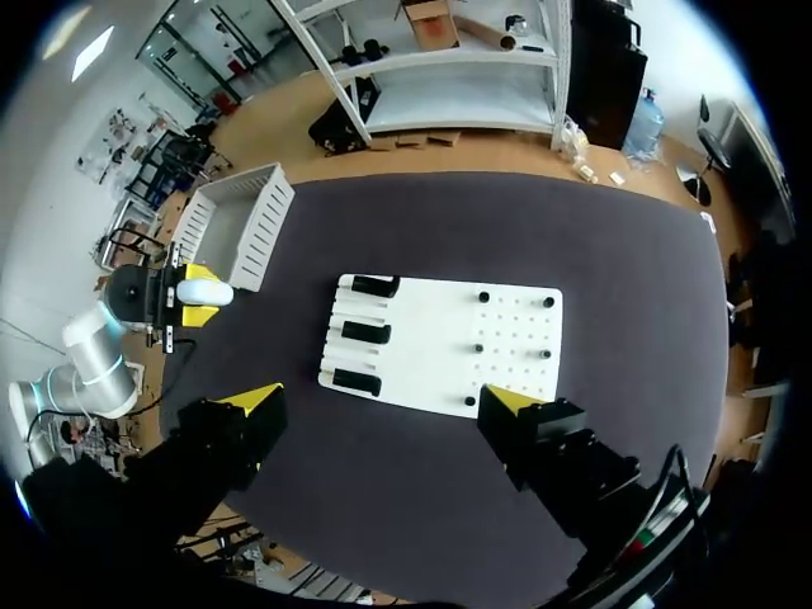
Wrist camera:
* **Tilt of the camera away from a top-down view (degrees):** 22°
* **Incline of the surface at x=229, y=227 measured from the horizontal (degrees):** 0°
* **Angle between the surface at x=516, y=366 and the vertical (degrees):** 90°
